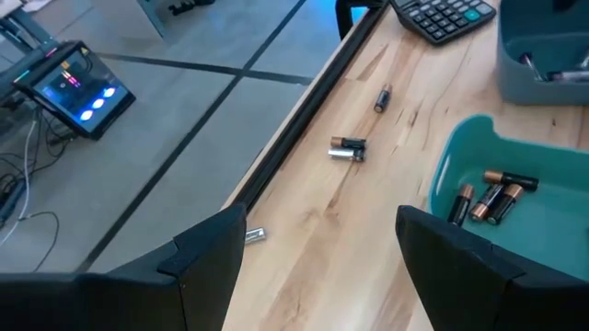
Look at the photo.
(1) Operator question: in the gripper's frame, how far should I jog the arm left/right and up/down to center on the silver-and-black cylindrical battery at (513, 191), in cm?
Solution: The gripper should go 21 cm right and 7 cm down.
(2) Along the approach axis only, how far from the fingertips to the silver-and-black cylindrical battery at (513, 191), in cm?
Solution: 18 cm.
